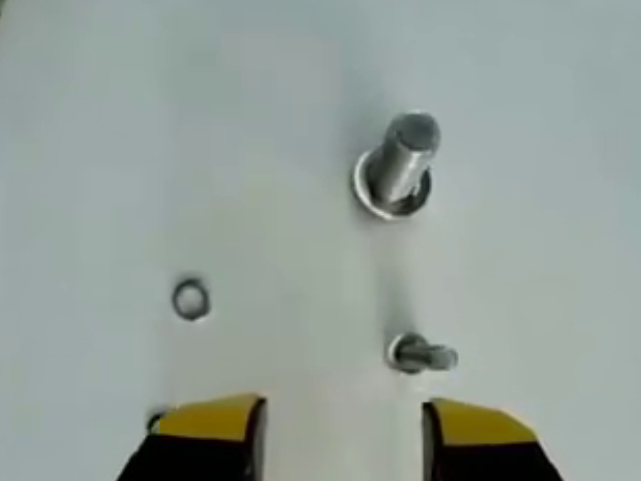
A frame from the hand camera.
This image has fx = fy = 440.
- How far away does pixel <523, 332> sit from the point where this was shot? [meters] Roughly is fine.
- about 0.20 meters
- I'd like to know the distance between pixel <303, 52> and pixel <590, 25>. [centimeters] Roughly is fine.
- about 21 centimeters
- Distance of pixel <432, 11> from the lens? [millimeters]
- about 240 millimeters
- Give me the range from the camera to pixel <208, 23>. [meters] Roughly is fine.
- about 0.23 meters
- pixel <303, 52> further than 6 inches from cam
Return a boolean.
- true
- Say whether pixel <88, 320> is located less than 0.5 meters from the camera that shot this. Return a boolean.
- true
